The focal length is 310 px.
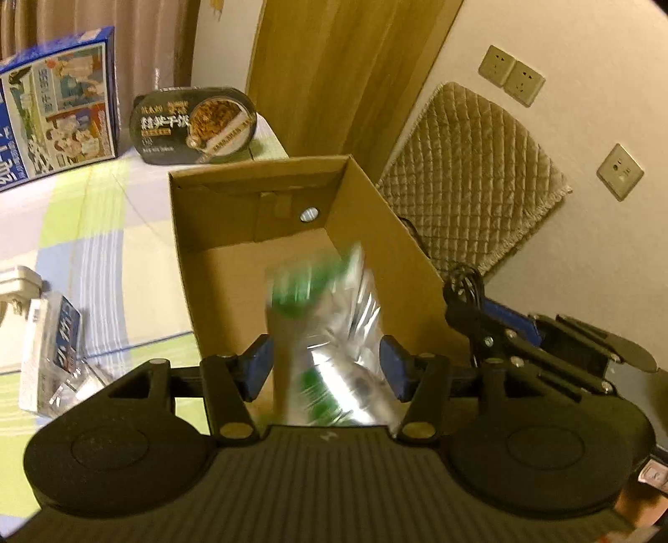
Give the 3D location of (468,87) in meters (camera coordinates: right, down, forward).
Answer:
(0.356, -0.453, 0.640)

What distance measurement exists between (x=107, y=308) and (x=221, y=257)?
0.16 meters

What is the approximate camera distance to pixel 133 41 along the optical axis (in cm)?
81.7

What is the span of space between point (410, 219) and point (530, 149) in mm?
387

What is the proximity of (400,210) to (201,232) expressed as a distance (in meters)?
0.63

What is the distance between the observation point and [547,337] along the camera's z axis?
16.0cm

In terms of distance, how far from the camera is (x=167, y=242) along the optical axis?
36.7 centimetres

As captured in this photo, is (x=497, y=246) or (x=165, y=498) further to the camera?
(x=497, y=246)

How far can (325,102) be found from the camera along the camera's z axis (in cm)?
67.4

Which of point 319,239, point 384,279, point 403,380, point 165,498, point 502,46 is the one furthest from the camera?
point 502,46

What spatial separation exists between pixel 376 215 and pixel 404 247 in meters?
0.05

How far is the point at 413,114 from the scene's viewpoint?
32.13 inches

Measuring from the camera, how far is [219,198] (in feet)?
1.04

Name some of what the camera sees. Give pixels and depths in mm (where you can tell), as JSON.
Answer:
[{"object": "blurry green-and-silver packet", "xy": [334, 334]}, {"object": "cardboard box", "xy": [259, 200], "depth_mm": 346}]

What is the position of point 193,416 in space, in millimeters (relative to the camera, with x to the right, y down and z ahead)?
(-132, 148, 260)

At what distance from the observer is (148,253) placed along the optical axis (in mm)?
350

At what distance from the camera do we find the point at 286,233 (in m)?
0.42

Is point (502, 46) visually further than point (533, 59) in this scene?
Yes
